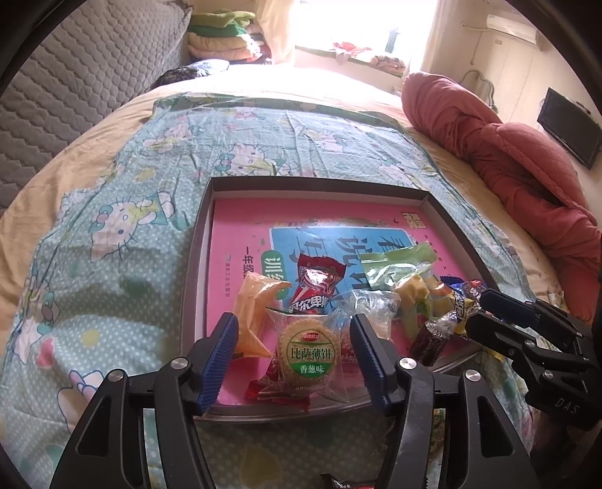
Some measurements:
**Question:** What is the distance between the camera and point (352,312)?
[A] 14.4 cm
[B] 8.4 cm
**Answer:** [A]

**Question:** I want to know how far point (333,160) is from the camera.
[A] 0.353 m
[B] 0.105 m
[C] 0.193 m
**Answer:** [A]

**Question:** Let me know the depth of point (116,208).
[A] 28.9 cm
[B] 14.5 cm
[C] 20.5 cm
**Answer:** [C]

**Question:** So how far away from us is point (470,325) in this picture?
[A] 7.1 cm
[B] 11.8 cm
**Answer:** [B]

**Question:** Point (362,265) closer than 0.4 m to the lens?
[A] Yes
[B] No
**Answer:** [A]

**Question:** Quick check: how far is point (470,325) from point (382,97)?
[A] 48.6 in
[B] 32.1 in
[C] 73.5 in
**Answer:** [A]

